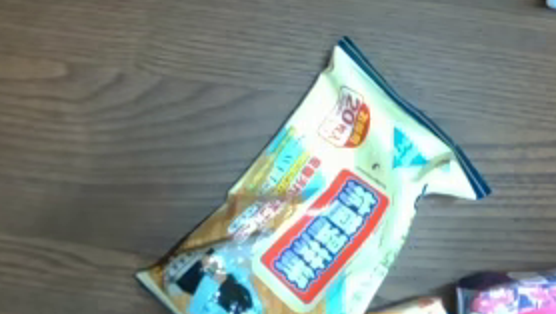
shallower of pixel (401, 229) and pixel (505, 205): pixel (401, 229)
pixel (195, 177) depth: 44.8 centimeters
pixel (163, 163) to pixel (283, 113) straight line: 9.1 centimeters
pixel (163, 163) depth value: 44.7 centimeters
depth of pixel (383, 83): 43.5 centimeters
